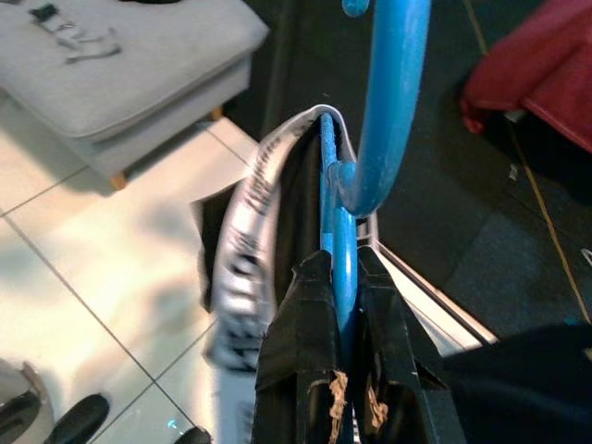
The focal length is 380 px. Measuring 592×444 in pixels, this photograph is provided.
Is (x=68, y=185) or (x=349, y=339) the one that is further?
(x=68, y=185)

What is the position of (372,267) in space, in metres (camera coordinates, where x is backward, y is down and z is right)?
(-0.085, 0.012, 0.017)

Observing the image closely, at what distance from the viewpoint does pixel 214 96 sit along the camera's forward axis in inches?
33.87

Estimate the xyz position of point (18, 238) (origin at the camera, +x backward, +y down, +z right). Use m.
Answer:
(-0.837, 0.052, -0.635)

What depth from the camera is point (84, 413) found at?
0.682 m

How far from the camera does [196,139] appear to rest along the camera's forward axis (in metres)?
1.051

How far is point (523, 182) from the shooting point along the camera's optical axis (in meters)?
1.120

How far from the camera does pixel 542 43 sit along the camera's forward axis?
3.378ft

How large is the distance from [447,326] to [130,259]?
74.8 centimetres

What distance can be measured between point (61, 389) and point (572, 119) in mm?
1350

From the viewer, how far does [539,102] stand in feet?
3.358

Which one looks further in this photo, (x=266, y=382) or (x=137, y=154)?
(x=137, y=154)

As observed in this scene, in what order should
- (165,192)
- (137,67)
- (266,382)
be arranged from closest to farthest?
1. (266,382)
2. (137,67)
3. (165,192)

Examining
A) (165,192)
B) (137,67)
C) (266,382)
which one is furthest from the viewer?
(165,192)

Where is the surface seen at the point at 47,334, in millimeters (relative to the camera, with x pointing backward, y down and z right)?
(-752, 243, -510)

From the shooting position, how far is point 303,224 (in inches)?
6.18

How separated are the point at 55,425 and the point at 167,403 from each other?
19.0 centimetres

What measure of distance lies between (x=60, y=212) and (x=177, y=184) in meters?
0.277

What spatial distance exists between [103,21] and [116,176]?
308 mm

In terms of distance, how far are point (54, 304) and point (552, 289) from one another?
1.179 m

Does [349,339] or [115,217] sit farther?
[115,217]

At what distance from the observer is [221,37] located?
0.787 metres

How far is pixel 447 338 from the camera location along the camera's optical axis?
2.782ft
